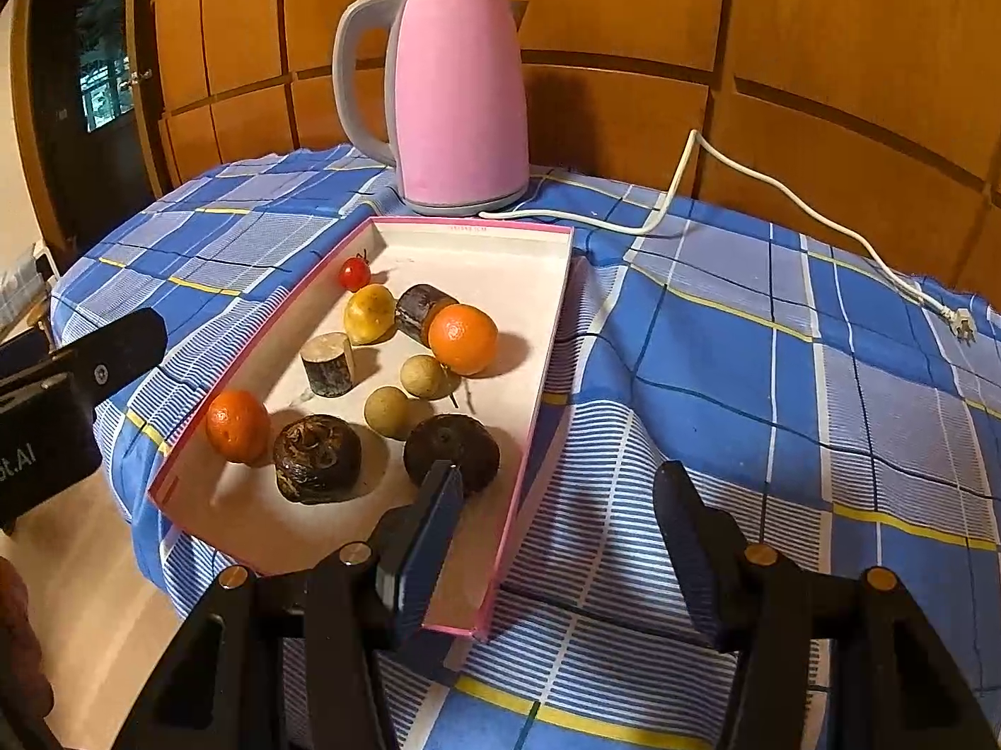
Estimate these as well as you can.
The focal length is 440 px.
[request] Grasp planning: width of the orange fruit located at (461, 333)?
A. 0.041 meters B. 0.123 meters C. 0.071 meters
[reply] A
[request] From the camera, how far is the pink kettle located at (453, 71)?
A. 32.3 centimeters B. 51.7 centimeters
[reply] A
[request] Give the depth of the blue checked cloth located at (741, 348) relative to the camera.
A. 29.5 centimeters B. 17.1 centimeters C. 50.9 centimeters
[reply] A
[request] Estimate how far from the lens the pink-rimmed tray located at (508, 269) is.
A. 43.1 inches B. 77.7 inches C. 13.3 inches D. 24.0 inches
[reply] C
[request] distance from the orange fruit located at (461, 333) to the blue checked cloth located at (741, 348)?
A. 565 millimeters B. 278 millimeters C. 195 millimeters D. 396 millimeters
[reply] C
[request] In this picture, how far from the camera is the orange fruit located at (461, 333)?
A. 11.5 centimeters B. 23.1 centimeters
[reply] B
